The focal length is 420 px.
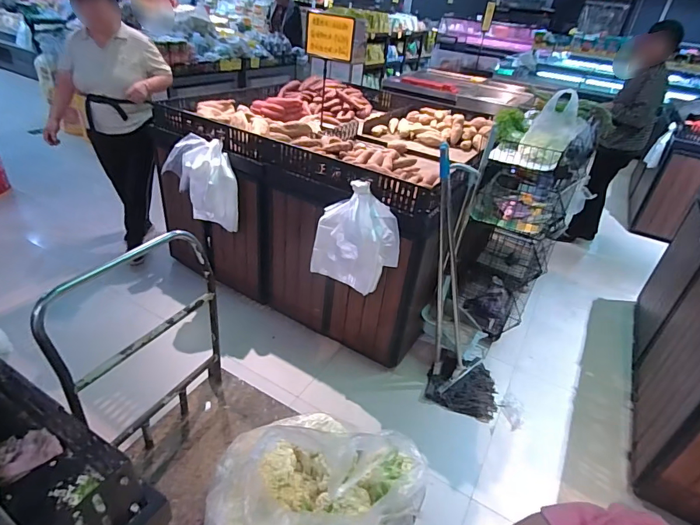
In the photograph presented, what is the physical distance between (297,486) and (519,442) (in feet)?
3.64

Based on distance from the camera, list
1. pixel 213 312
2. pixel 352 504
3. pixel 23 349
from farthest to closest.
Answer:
pixel 23 349 > pixel 213 312 > pixel 352 504

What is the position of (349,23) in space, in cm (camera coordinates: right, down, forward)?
(-0.5, -138.0, 239.4)

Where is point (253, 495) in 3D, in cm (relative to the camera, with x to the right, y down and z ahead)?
(-20.0, 48.3, 86.0)

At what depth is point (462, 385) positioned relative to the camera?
6.566 ft

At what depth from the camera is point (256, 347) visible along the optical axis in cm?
220.6

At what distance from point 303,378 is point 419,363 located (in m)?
0.60

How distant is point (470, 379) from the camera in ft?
6.84

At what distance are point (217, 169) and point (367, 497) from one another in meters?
1.61

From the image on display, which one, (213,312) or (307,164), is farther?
(307,164)

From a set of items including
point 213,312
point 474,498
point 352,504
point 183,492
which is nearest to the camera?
point 352,504

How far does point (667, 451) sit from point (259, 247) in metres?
2.01

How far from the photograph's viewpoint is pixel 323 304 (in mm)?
2163

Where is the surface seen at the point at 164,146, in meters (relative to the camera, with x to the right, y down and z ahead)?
(-1.151, -0.717, 2.574)

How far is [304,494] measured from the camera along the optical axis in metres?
1.17

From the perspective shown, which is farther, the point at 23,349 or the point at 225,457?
the point at 23,349

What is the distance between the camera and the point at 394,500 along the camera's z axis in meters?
1.11

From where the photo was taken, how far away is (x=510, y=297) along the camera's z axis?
2542 mm

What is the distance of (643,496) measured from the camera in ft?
5.53

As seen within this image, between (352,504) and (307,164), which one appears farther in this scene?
(307,164)

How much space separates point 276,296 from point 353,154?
92.3cm

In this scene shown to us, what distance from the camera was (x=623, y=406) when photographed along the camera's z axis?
217.9 centimetres

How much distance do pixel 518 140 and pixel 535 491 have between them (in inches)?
65.39
